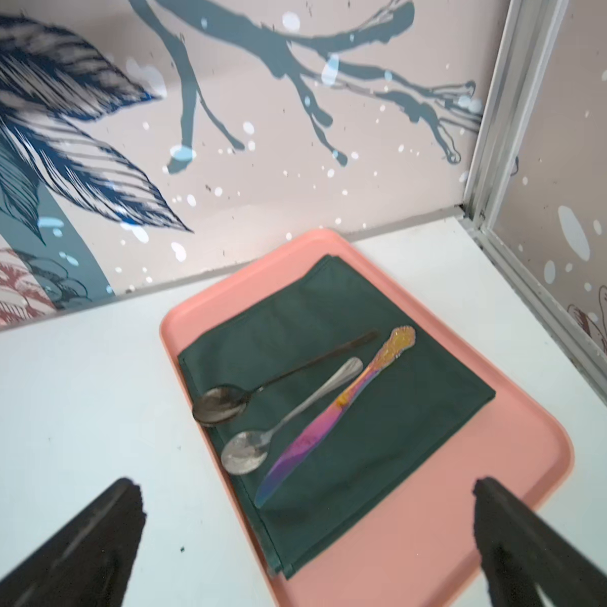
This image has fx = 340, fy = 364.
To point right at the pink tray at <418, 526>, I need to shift 0.093m right and 0.188m down.
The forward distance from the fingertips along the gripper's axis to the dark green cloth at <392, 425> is 0.175m.
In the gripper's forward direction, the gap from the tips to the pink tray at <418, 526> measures 0.108m.
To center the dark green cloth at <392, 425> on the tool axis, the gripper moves 0.082m right and 0.153m down.
